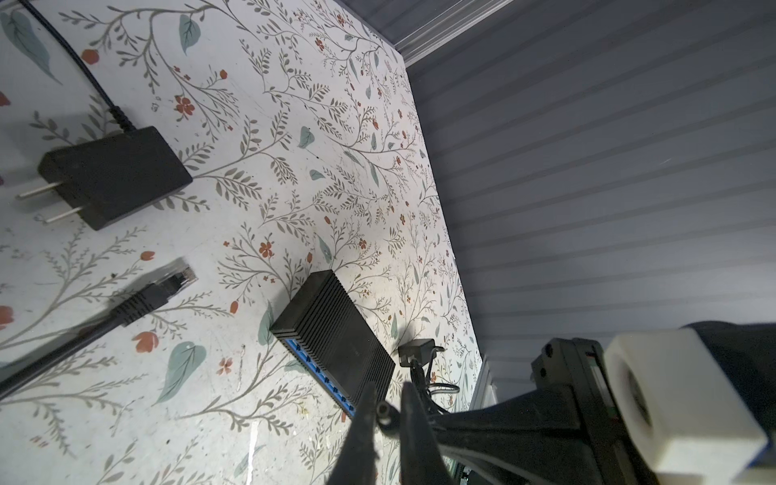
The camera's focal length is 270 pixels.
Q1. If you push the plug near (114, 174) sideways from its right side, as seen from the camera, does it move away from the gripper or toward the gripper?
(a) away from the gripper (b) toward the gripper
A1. (a) away from the gripper

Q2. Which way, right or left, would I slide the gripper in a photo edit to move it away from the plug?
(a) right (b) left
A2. (a) right

